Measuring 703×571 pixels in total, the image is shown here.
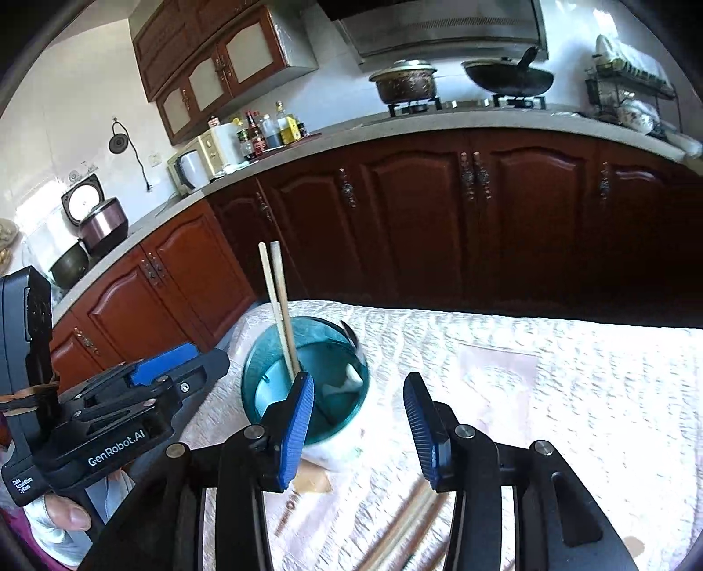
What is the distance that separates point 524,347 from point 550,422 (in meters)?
0.10

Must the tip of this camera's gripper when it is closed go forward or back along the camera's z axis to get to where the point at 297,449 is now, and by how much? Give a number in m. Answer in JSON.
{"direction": "back", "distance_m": 0.047}

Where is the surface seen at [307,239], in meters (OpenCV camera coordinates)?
(-0.194, -0.304, 1.084)

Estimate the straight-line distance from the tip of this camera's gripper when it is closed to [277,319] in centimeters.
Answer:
15.3

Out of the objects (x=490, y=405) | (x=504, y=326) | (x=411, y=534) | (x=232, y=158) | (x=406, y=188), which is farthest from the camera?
(x=232, y=158)

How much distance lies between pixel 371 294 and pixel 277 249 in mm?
924

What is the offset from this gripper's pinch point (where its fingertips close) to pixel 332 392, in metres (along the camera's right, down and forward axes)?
(-0.022, 0.040, 0.121)

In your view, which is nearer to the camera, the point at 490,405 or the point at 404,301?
the point at 490,405

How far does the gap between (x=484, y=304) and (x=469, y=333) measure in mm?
750

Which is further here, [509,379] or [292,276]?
[292,276]

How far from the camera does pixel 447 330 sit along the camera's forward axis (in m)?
0.32

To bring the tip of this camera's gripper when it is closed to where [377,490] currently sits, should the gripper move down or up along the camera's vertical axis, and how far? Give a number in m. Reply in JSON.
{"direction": "down", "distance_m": 0.151}

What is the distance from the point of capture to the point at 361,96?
1027mm

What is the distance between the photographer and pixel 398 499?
0.23m

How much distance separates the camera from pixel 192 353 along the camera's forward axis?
18.5cm

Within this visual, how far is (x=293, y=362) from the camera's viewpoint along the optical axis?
263 millimetres

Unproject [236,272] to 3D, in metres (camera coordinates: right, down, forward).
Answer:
(-0.640, -0.219, 1.361)

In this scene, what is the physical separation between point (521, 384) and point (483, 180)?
640 mm

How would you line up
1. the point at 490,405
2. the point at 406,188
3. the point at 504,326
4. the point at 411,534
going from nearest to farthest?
1. the point at 411,534
2. the point at 490,405
3. the point at 504,326
4. the point at 406,188

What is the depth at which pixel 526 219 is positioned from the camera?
67.1cm

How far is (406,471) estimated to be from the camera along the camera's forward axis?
249 mm

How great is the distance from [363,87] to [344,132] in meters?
0.62

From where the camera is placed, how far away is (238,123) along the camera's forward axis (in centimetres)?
105.6

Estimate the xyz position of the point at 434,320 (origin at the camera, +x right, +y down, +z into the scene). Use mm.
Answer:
(101, 11, 331)

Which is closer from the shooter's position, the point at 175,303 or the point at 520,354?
the point at 520,354

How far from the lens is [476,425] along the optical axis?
0.852 feet

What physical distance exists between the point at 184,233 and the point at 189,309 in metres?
0.36
